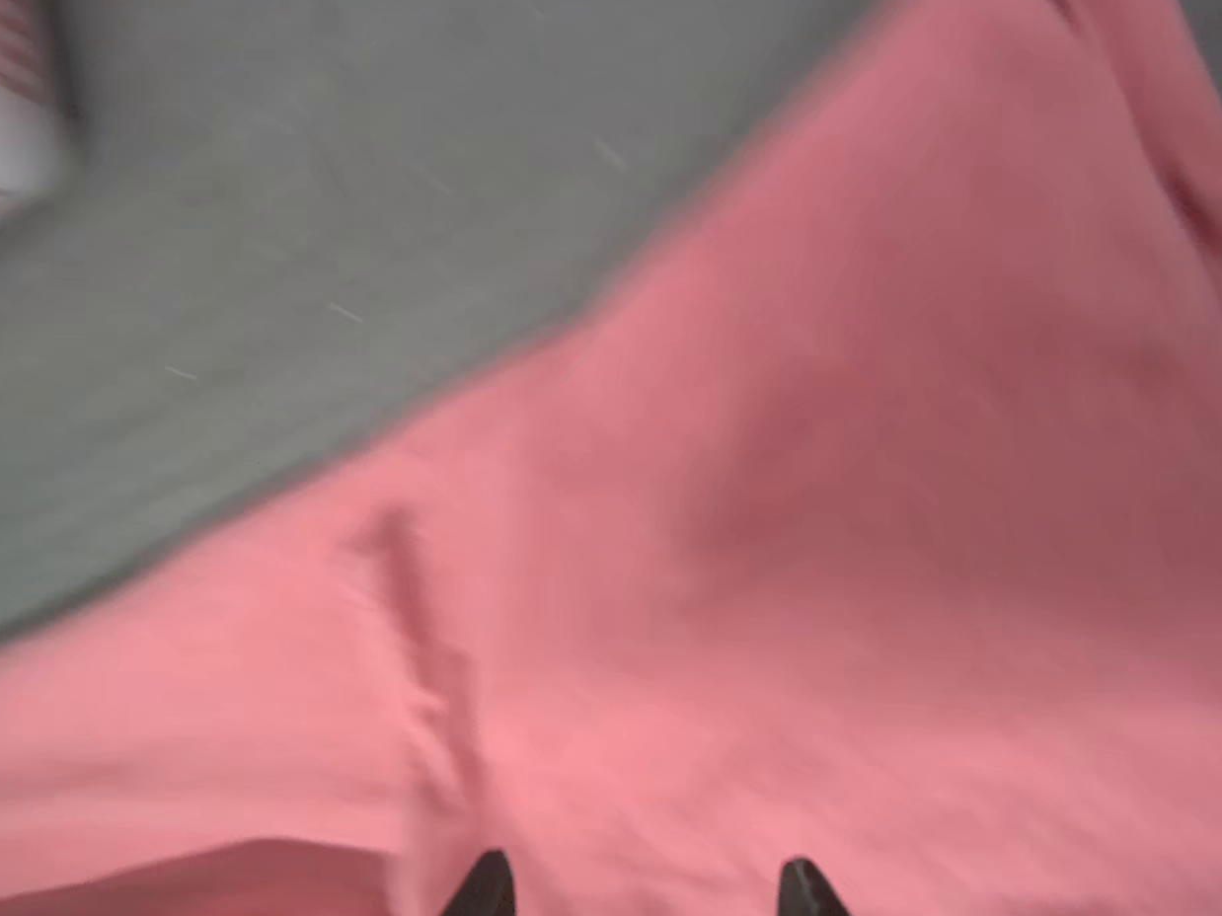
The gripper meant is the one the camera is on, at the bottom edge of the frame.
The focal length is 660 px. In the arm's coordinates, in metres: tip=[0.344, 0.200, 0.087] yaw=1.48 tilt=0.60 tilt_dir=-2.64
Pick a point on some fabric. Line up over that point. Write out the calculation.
Fabric: pixel (867, 528)
Where the gripper would land: (744, 741)
Gap right in the picture ≈ 0.028 m
Gap up in the picture ≈ 0.047 m
Picture right, in the arm's axes = (cos(yaw), sin(yaw)) = (cos(1.48), sin(1.48)) = (0.091, 0.996)
Picture up, in the arm's axes = (-sin(yaw), cos(yaw)) = (-0.996, 0.091)
Move = gap right * picture right + gap up * picture up = 0.028 * (0.091, 0.996) + 0.047 * (-0.996, 0.091) = (-0.044, 0.032) m
Target = tip + move = (0.344, 0.200) + (-0.044, 0.032) = (0.300, 0.232) m
Distance to move = sqrt((-0.044)^2 + 0.032^2) = 0.054 m
Lined up already (within 0.02 m)? 0.054 >= 0.02, so no
